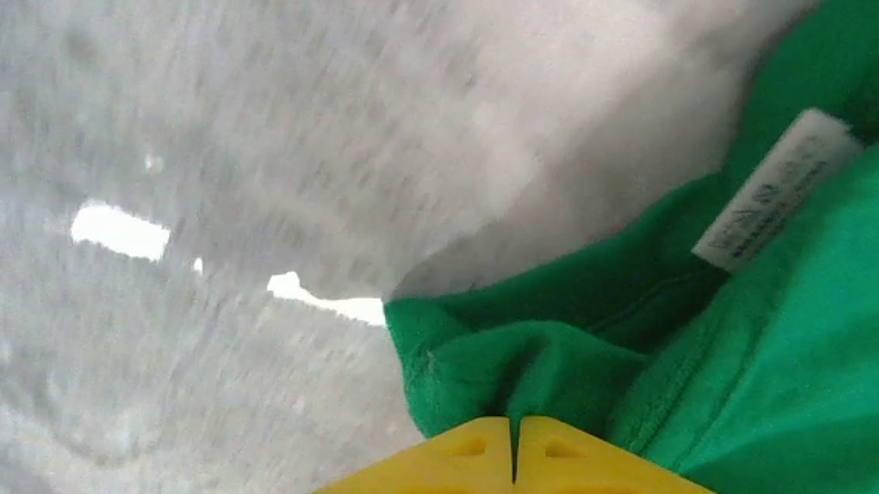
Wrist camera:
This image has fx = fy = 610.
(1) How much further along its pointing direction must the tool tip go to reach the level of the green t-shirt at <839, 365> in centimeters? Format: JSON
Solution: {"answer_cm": 1.7}
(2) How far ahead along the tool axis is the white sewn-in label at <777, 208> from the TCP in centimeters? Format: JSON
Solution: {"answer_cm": 3.2}
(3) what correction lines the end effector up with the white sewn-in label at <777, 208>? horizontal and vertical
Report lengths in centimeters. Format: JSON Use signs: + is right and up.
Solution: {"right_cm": 4.7, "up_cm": 2.7}
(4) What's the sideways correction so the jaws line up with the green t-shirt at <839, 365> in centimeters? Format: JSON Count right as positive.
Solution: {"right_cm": 5.7}
